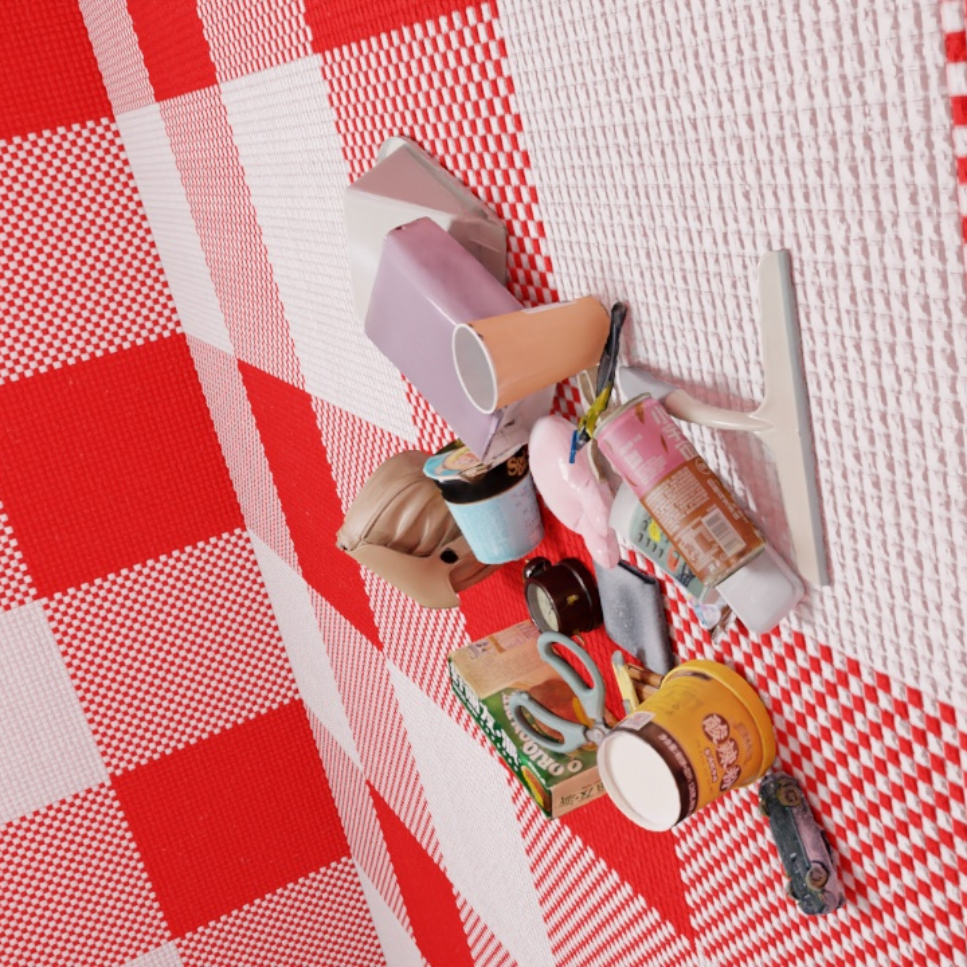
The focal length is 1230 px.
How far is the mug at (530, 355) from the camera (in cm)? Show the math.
Edge pixels: (454, 362), (610, 323)
Actual size across the view ≈ 13.7 cm
Size in pixels = √((610 − 454)² + (362 − 323)²) = 161 px
Depth = focal length × actual size ÷ size in pixels = 1230 × 13.7 ÷ 161 = 104.7 cm
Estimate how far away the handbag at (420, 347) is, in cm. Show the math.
Edge pixels: (385, 238), (546, 414)
Actual size across the view ≈ 22.8 cm
Size in pixels = √((546 − 385)² + (414 − 238)²) = 239 px
Depth = focal length × actual size ÷ size in pixels = 1230 × 22.8 ÷ 239 = 117.3 cm
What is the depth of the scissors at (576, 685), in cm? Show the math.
Edge pixels: (558, 632), (558, 753)
Actual size across the view ≈ 12.4 cm
Size in pixels = 753 − 632 = 121 px
Depth = focal length × actual size ÷ size in pixels = 1230 × 12.4 ÷ 121 = 126.0 cm
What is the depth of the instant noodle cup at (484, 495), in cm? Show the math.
Edge pixels: (519, 446), (519, 558)
Actual size across the view ≈ 11.9 cm
Size in pixels = 558 − 446 = 112 px
Depth = focal length × actual size ÷ size in pixels = 1230 × 11.9 ÷ 112 = 130.7 cm
